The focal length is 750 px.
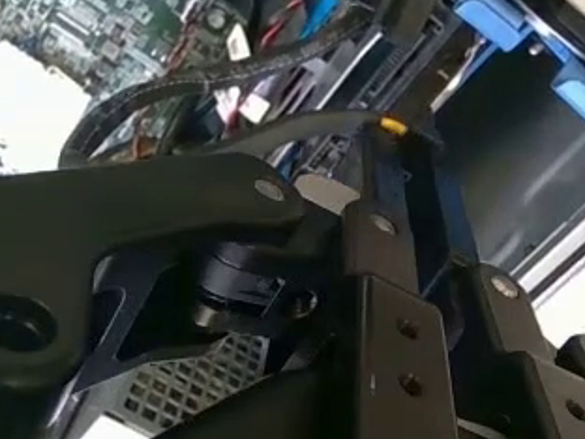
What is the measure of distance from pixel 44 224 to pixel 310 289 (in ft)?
0.136

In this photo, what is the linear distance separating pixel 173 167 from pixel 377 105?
3.71 inches

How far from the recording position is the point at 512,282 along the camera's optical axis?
12.7 cm

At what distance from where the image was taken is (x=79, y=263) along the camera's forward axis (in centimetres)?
8.3

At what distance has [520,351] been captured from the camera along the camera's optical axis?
102 mm

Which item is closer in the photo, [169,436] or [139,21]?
[169,436]

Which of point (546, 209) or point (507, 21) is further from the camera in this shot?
point (546, 209)

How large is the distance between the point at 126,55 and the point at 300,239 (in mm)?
243

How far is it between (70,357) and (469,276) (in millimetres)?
72

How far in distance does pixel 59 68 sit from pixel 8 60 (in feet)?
0.070

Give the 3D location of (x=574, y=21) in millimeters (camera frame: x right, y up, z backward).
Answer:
(64, 45, -162)

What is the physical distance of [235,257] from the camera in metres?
0.105

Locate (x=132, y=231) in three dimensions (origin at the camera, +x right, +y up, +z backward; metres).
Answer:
(-0.019, -0.001, -0.092)

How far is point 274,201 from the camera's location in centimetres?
11.0

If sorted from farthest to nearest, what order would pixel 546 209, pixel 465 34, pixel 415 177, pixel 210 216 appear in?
pixel 546 209, pixel 465 34, pixel 415 177, pixel 210 216

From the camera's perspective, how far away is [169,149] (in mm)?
295

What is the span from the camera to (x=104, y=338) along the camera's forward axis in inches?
3.79

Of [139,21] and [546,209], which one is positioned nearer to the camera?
[546,209]

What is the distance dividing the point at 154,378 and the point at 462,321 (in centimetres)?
16.4

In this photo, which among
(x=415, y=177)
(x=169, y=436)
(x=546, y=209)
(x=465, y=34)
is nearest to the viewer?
(x=169, y=436)

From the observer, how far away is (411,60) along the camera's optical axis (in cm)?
18.4

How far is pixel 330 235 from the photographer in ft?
0.381

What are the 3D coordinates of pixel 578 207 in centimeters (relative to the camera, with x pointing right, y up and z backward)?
(7.6, 0.3, -19.2)
